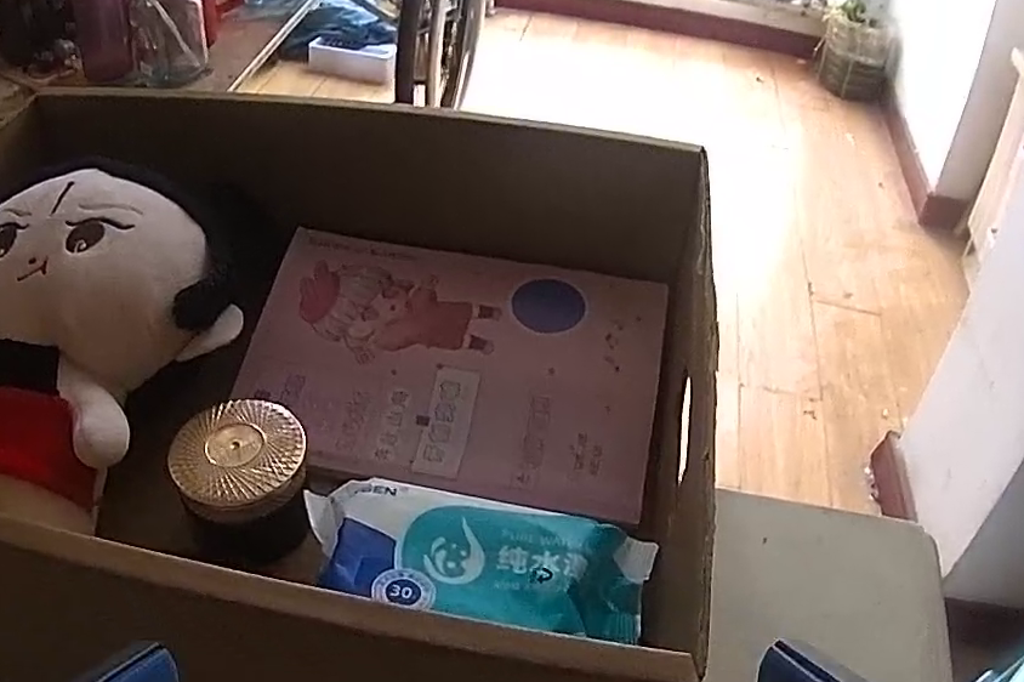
Question: Sweeping your eyes across from the left edge, would the gold patterned lid be seen before or after the midpoint?
Answer: before

Question: Seen from the camera, is the motion right or left when the hand shifts sideways from where the pink booklet is to where the gold patterned lid is?
Answer: left

